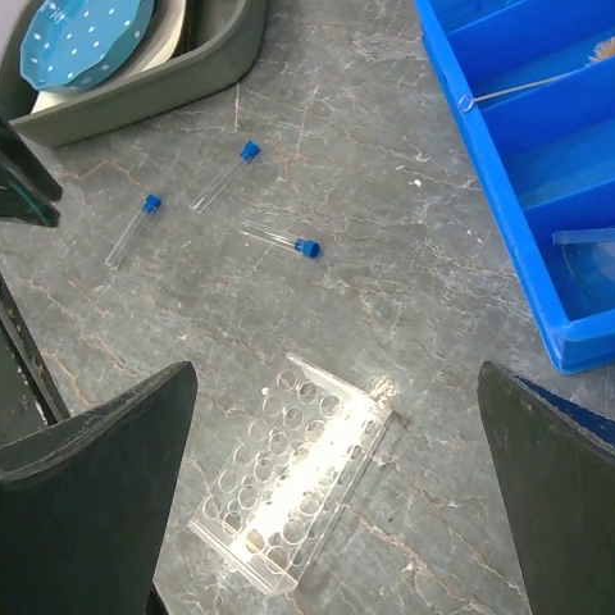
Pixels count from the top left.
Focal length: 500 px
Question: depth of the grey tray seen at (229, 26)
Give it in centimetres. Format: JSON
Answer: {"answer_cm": 46.7}

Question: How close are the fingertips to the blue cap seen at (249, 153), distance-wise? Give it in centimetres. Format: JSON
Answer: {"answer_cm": 37.7}

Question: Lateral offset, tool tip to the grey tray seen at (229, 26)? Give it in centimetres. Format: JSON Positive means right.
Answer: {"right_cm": -10.1}

